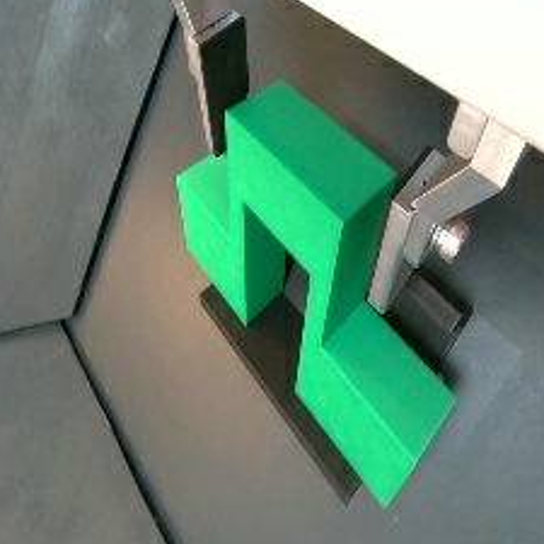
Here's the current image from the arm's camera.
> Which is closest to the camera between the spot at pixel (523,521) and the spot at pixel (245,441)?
the spot at pixel (523,521)
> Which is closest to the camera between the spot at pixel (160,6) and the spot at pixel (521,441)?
the spot at pixel (521,441)
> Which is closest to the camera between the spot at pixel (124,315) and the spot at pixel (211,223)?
the spot at pixel (211,223)
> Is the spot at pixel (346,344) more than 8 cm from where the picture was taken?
yes
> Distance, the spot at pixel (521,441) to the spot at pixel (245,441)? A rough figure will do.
about 16 cm
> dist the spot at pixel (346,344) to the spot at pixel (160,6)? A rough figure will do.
about 25 cm
